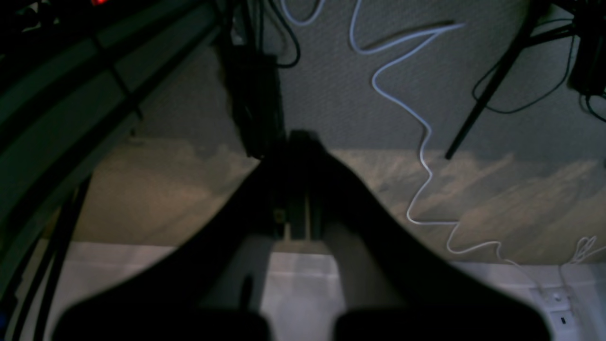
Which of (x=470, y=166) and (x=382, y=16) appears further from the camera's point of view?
(x=470, y=166)

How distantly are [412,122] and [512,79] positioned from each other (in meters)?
0.150

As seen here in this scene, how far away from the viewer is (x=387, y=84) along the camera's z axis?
1.268 feet

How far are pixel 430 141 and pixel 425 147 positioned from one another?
0.044 ft

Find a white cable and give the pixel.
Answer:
(422, 151)

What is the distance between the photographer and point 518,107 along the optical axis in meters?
0.417

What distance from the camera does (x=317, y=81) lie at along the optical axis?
0.383 m

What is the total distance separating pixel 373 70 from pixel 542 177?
0.449 metres

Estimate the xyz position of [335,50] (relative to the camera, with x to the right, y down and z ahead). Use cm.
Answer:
(4.3, -16.3, 35.1)

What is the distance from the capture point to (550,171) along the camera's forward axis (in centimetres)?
51.6

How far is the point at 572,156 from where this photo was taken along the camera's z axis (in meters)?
0.490

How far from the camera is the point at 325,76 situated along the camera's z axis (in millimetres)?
377

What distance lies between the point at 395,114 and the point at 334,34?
0.164m

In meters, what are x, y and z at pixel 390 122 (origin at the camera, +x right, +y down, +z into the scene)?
(0.144, -0.080, 0.433)

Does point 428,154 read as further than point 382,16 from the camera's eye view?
Yes

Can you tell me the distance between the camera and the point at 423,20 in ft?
1.074

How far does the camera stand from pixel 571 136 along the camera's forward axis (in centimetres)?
46.0
